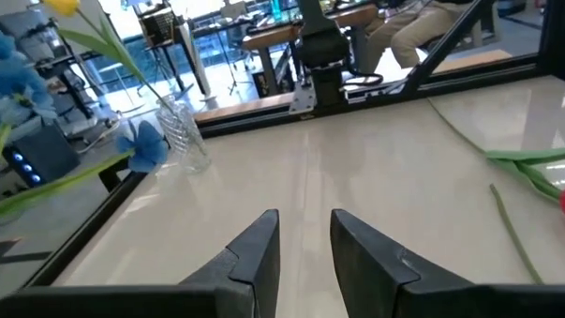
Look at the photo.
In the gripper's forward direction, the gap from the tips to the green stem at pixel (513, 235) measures 136 mm.
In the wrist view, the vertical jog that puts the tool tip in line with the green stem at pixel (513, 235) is 89 mm down.
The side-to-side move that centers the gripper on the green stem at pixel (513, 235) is 200 mm right.
